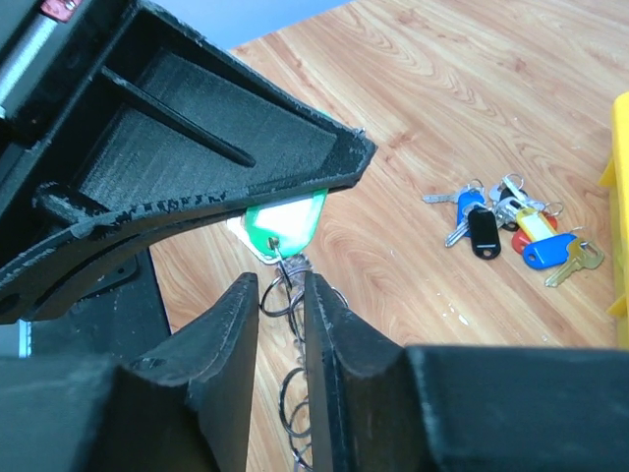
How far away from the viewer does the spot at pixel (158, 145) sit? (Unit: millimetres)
About 121 millimetres.
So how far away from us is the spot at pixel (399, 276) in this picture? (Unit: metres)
Its depth is about 0.354 metres.
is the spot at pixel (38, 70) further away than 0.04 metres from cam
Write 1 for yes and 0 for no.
1
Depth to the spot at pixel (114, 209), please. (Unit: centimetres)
It's about 11.7 centimetres away.
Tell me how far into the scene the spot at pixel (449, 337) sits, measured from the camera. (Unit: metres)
Roughly 0.318 metres from the viewpoint.
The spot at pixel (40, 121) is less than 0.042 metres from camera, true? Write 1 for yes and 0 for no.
0
